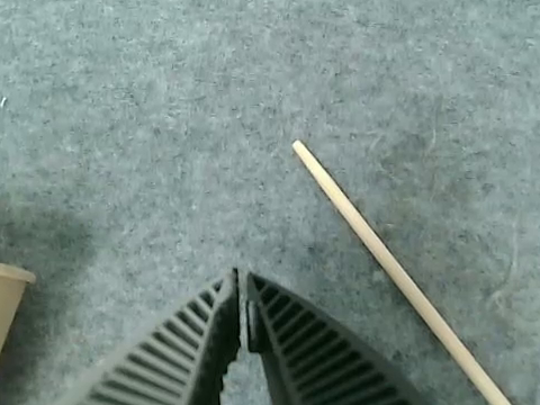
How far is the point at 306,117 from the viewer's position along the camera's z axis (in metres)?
0.20

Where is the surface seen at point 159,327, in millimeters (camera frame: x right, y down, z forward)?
(-22, 25, 104)

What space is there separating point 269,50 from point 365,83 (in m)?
0.04

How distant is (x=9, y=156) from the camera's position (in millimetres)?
195

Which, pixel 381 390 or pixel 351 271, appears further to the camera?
pixel 351 271

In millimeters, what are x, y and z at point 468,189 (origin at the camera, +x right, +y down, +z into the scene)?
(76, -5, 194)

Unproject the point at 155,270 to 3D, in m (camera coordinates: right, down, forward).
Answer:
(-0.041, 0.024, 0.185)

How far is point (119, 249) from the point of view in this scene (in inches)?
7.35

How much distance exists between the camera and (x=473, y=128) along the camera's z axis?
0.659 feet

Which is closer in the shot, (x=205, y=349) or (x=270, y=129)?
(x=205, y=349)

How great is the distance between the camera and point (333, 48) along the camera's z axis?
210 millimetres

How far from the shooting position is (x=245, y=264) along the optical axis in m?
0.18

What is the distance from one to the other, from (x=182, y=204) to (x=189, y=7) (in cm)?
8.5

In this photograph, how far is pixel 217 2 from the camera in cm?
21.4

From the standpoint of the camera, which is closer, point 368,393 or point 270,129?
point 368,393

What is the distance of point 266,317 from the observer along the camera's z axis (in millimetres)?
108

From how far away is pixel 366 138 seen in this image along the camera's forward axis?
0.20 m

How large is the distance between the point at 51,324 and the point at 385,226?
0.12 meters

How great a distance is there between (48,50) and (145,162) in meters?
0.06

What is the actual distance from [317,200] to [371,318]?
0.154 feet

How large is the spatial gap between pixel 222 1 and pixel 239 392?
0.15 metres
